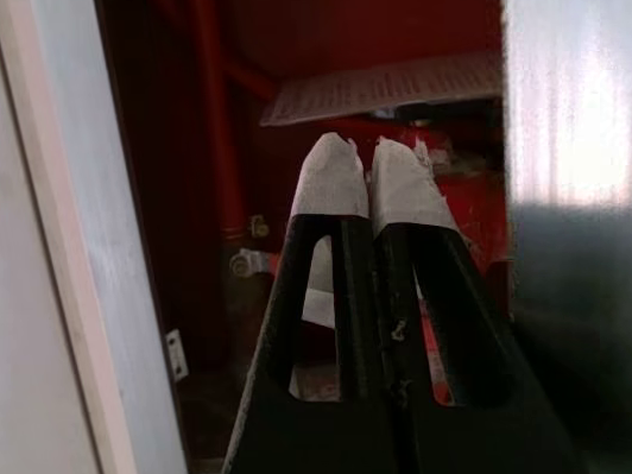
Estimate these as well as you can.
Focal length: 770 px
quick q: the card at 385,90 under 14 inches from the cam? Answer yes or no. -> No
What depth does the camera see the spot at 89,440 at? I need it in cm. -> I'd estimate 85 centimeters.
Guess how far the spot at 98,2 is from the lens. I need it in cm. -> Approximately 45 centimeters.
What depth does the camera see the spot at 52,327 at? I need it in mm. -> I'd estimate 794 millimeters.
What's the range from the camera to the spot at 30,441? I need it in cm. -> It's roughly 85 centimeters from the lens.
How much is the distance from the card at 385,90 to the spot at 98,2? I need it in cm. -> Around 20 centimeters.
